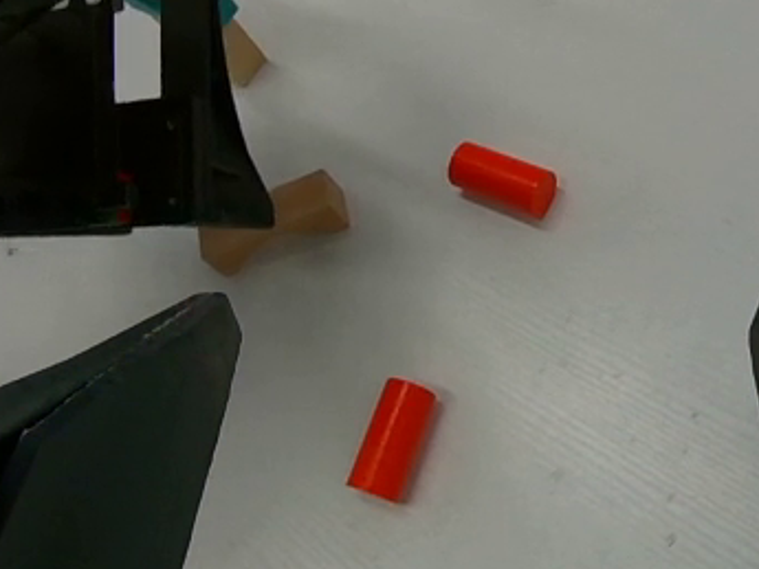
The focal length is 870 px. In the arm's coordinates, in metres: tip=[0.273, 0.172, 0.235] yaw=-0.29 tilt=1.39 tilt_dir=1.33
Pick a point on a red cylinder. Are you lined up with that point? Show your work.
Red cylinder: pixel (491, 174)
Going straight down, the gripper lands at: (652, 528)
Offset right in the image ≈ -0.060 m
Offset up in the image ≈ 0.162 m
Image right, in the arm's axes = (cos(yaw), sin(yaw)) = (cos(-0.29), sin(-0.29)) = (0.958, -0.286)
Image up, in the arm's axes = (-sin(yaw), cos(yaw)) = (0.286, 0.958)
Move = offset right × image right + offset up × image up = -0.060 × (0.958, -0.286) + 0.162 × (0.286, 0.958) = (-0.011, 0.172) m
New position = tip + move = (0.273, 0.172) + (-0.011, 0.172) = (0.262, 0.344) m
Length of the move = √((-0.011)² + 0.172²) = 0.172 m
Lined up (within 0.02 m)? 0.172 ≥ 0.02, so no
